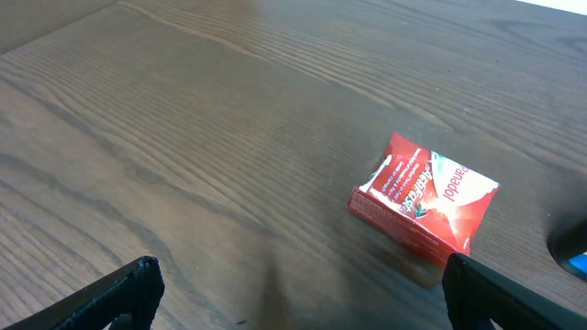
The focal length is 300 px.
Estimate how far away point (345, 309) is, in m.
0.192
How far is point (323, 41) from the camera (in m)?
0.385
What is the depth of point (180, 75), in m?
0.340
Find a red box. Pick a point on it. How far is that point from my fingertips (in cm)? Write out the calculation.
Where the fingertips would meet: at (292, 270), depth ≈ 9.5 cm
Red box: at (425, 196), depth ≈ 20.3 cm
Forward = object depth − fingertip depth = 20.3 − 9.5 = 10.8 cm
Right of the fingertips ≈ 9.0 cm
Down from the fingertips ≈ -1.2 cm
Distance = √(forward² + right² + down²) = √(10.8² + 9.0² + (-1.2)²) = 14.1 cm
